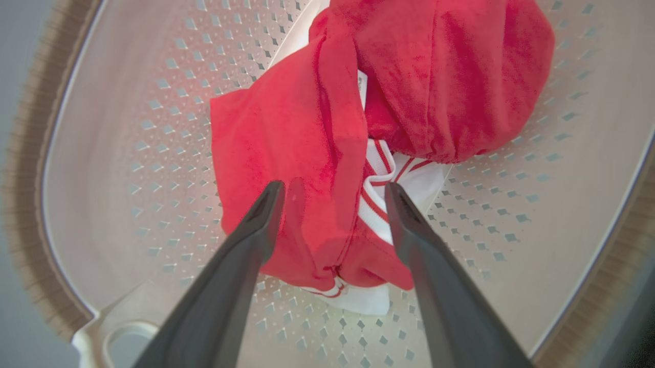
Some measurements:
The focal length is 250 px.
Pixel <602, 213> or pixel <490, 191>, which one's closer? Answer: I'd say pixel <602, 213>.
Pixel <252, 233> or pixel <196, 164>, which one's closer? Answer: I'd say pixel <252, 233>.
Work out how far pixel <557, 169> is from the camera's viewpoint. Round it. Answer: Estimated at 15 centimeters.
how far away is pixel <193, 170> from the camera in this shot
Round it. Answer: Looks like 16 centimeters.
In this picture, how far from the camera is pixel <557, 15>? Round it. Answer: The camera is 16 centimeters from pixel <557, 15>.
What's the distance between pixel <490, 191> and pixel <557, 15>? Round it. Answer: Looks like 13 centimeters.
